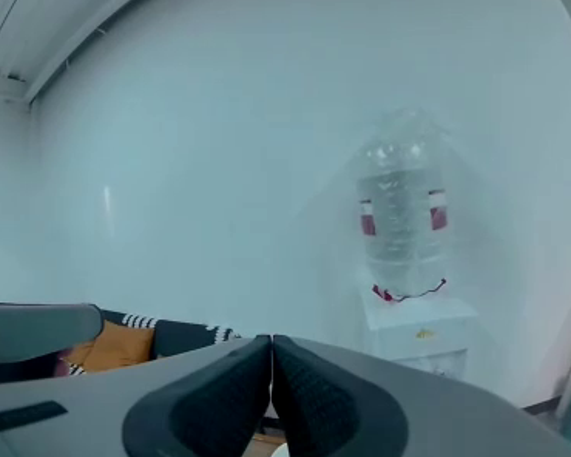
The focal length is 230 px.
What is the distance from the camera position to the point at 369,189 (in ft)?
2.045

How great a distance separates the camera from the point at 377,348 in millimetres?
562

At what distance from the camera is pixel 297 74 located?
2.764 ft

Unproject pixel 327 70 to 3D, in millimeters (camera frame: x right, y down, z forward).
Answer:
(174, -620, 806)

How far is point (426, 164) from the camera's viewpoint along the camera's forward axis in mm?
542

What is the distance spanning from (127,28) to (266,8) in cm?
111.6

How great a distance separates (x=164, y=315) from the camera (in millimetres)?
1164

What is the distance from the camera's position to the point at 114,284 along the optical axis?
4.190ft

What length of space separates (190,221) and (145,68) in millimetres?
984

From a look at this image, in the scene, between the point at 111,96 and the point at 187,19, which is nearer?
the point at 187,19

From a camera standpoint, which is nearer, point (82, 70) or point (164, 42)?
point (164, 42)

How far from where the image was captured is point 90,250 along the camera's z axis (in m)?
1.334

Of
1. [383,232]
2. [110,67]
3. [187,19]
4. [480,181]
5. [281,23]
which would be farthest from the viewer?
[110,67]

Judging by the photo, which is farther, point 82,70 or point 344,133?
point 82,70

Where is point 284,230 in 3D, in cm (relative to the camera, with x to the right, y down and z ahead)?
(-0.3, 1.0, 92.1)

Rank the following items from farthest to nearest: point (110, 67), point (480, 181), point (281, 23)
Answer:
point (110, 67), point (281, 23), point (480, 181)

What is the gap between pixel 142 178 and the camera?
44.24 inches

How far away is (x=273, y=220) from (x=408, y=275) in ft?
1.746

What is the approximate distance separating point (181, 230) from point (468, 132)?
1.281 meters

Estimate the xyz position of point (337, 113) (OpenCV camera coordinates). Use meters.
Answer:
(0.198, -0.431, 0.817)

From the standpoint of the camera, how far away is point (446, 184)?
56.2 centimetres

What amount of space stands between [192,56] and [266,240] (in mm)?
1014

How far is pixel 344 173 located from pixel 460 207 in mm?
435
